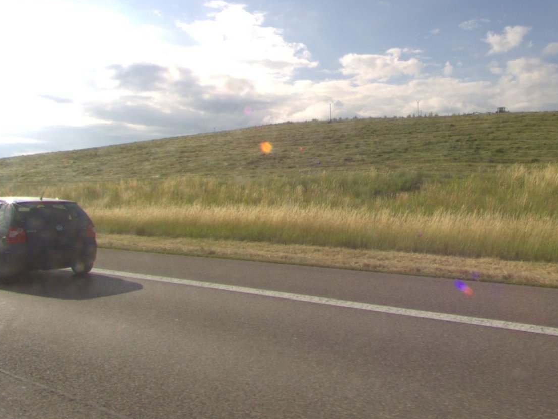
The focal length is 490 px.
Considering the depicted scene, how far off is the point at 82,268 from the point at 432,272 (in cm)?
648

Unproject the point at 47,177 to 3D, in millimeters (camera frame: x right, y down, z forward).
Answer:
(-28476, -4005, 66912)

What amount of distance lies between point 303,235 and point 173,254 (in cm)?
395

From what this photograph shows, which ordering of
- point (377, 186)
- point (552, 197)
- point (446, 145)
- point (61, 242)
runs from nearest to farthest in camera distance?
1. point (61, 242)
2. point (552, 197)
3. point (377, 186)
4. point (446, 145)

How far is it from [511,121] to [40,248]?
61532mm

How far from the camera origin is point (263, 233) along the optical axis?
16187 millimetres

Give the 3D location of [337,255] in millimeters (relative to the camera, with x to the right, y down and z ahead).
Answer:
(1488, 1098, 12346)

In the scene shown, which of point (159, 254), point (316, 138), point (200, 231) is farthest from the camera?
point (316, 138)

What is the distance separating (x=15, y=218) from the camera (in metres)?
8.86

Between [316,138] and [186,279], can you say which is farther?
[316,138]

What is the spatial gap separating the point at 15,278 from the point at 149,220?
37.7 feet

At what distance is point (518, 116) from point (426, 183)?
141 ft

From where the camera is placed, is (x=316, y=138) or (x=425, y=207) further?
(x=316, y=138)

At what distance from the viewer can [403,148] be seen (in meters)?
45.9

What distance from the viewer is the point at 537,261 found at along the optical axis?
34.6ft

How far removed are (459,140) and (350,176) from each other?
2038 cm

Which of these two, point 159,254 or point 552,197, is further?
point 552,197

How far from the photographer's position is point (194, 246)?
14647 mm

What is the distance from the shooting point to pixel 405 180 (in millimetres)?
29288

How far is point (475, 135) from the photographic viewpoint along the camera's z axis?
162 feet

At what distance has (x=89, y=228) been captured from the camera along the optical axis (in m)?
9.44

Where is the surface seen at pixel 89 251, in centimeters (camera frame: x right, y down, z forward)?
(-327, 70, 937)

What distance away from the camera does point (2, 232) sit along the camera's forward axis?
29.4 ft
